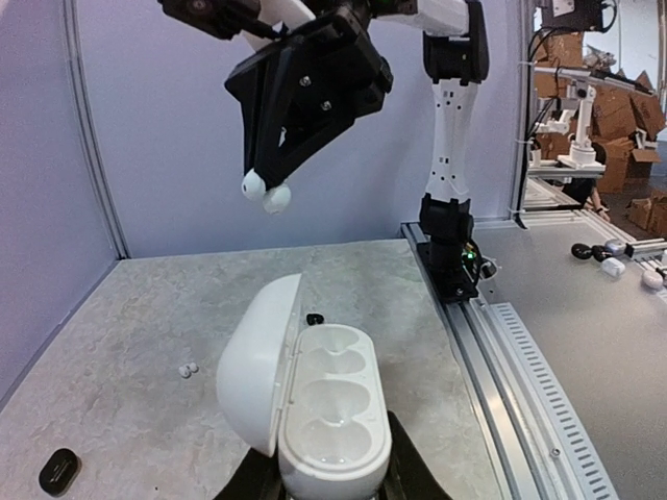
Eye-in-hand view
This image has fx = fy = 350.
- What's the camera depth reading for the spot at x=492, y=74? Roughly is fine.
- about 663 millimetres
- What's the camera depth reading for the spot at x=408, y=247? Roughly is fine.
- about 734 millimetres
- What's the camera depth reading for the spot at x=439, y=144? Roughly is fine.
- about 516 millimetres
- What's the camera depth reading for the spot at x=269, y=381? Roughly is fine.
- about 61 millimetres
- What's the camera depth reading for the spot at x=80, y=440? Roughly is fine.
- about 339 millimetres
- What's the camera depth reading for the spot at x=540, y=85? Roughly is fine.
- about 696 millimetres
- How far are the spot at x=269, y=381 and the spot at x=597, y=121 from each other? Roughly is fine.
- about 4402 millimetres
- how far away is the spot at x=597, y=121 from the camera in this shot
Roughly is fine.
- about 2998 millimetres
